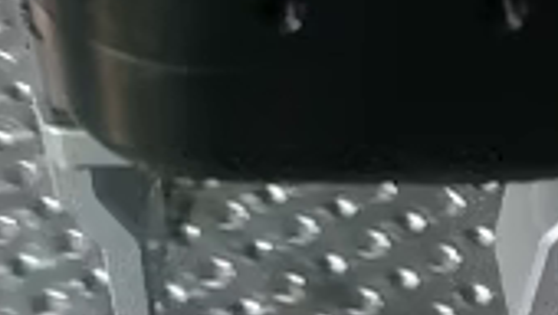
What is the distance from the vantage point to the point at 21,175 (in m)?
0.282

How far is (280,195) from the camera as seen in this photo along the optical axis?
0.285 m

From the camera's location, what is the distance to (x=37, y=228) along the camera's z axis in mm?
270

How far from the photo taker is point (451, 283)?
0.885 feet

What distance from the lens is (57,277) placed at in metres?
0.260

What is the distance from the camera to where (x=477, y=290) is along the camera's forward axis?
0.270 metres

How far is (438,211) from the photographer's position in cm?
28.5

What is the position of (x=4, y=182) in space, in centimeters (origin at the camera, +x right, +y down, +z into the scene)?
(-7.7, 0.7, 27.9)

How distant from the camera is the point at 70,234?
270 mm

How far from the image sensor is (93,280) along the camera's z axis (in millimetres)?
263
